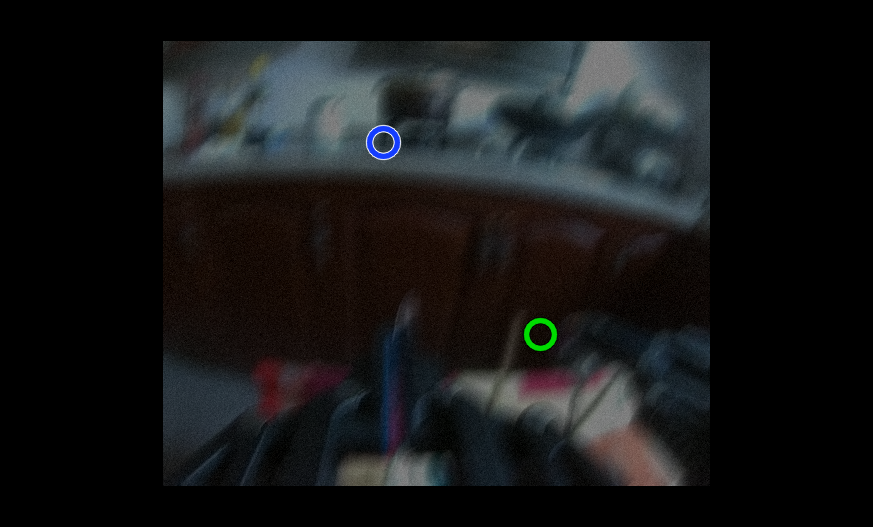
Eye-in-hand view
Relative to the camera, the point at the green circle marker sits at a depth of 87.5 cm.
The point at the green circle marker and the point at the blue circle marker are 72.9 cm apart.
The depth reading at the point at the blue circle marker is 80.3 cm.
